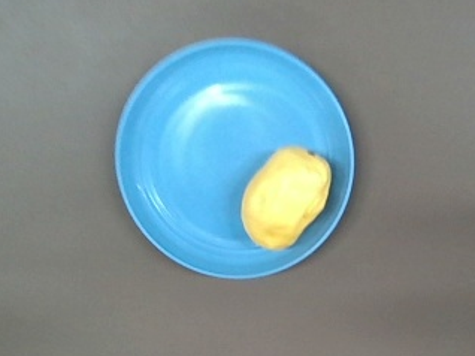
Operator: For my lab report, what is the width of the light-blue plate?
Robot: 199mm.
Operator: Along the viewing direction, how far away is the light-blue plate?
Robot: 488mm.
